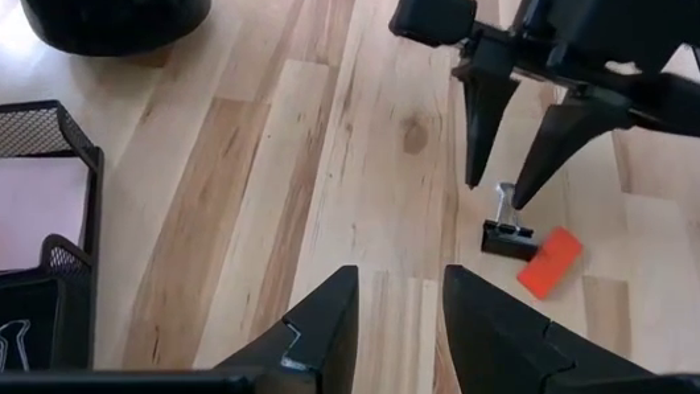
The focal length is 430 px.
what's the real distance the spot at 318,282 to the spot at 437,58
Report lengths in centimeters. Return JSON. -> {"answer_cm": 22.0}
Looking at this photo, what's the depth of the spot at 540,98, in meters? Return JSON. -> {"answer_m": 0.353}
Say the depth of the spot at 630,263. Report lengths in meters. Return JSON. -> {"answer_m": 0.281}
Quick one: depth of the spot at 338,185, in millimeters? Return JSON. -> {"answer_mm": 302}
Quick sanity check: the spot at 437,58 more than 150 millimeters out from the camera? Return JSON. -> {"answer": true}
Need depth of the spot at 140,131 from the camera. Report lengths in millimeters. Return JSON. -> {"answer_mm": 315}
